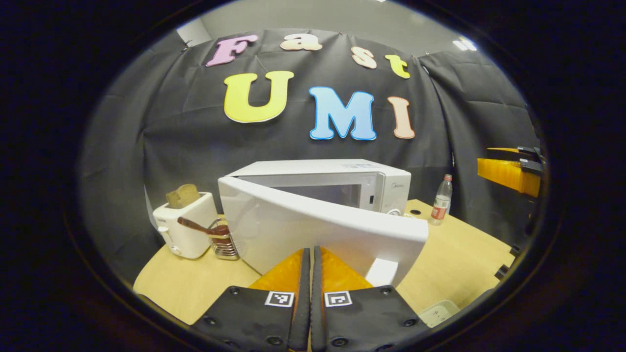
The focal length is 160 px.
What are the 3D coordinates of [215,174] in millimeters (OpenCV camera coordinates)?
(-453, -26, 627)

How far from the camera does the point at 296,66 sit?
63.2 cm

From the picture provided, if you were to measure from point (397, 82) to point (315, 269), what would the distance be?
3.994 ft

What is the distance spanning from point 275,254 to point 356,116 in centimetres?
79.5

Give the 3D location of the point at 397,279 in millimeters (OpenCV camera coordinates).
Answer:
(82, 110, 105)

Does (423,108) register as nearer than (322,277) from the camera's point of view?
No

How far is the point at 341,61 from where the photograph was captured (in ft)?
2.202

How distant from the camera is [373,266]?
0.104 meters

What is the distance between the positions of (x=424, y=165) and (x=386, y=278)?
3.454 feet

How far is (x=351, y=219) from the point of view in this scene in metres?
0.128

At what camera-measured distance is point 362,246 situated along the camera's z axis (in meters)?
0.120

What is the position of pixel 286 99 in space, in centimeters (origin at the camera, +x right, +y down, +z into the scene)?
(-12.7, -43.1, 65.3)

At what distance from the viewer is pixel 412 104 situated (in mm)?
807

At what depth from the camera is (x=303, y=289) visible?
2.99 inches

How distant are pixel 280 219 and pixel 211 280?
0.345 m

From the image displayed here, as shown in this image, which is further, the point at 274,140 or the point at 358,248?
the point at 274,140

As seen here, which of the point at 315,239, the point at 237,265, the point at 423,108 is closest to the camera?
the point at 315,239

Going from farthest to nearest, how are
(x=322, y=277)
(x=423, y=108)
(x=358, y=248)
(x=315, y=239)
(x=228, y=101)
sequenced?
(x=423, y=108)
(x=228, y=101)
(x=315, y=239)
(x=358, y=248)
(x=322, y=277)

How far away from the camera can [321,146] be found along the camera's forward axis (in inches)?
29.10

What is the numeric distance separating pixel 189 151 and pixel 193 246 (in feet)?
1.669

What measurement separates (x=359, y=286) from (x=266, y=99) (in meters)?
0.793

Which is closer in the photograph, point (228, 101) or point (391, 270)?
point (391, 270)

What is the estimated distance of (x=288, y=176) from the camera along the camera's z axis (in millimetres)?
318
